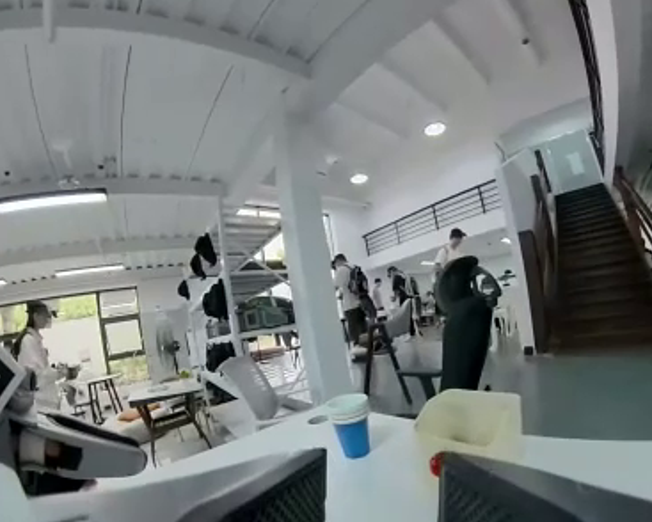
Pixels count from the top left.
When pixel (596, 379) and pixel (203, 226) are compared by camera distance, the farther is pixel (203, 226).
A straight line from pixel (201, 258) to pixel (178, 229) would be 2.47 m long.
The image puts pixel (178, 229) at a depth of 4.40 m.
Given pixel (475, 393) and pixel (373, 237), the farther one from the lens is pixel (373, 237).
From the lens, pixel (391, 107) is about 6.10 m away.
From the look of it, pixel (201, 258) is 2.39 m from the camera.
